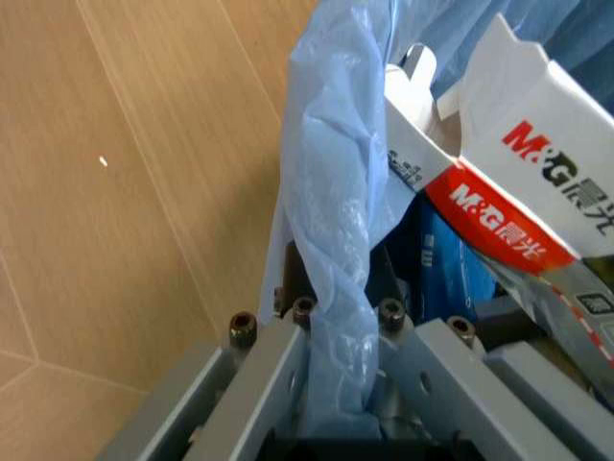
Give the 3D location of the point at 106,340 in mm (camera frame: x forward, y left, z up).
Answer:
(311, 199, -82)

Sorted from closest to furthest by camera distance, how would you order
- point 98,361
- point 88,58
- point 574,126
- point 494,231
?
point 574,126 < point 494,231 < point 98,361 < point 88,58

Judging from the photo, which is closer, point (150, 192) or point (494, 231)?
point (494, 231)

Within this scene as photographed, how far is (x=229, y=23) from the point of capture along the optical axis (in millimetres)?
383

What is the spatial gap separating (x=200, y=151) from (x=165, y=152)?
0.038 m

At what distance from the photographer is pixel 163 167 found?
0.348 meters

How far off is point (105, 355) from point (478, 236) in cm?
33.7

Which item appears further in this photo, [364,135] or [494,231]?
[494,231]

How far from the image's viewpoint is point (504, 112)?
0.110 meters

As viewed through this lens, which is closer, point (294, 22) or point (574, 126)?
point (574, 126)

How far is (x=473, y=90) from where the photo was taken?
0.129 meters

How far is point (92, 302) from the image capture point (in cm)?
31.6

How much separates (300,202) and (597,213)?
10.7 cm

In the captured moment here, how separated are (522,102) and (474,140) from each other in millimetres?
19

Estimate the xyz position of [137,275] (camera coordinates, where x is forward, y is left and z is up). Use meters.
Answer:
(0.328, 0.177, -0.034)

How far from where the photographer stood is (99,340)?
1.014 feet

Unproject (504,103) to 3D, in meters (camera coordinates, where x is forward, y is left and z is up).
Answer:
(0.111, -0.073, 0.035)

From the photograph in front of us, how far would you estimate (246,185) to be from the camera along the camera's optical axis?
353 millimetres

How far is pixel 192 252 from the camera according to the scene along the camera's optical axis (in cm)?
33.6

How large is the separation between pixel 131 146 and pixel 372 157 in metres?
0.331

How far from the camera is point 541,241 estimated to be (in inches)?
4.98

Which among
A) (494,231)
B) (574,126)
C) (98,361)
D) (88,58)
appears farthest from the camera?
(88,58)

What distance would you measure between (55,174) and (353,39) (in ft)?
1.210
